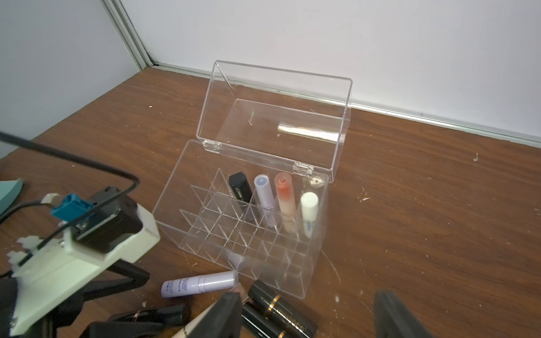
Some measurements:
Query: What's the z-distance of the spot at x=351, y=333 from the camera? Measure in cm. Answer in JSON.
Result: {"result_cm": 23.3}
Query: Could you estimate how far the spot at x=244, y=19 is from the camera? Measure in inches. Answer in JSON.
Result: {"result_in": 19.6}
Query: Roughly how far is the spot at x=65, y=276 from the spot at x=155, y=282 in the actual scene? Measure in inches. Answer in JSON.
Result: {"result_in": 5.5}
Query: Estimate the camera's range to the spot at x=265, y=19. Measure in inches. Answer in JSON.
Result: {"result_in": 18.6}
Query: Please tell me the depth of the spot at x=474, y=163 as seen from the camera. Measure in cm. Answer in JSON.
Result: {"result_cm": 34.3}
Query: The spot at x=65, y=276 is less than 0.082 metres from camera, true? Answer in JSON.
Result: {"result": false}
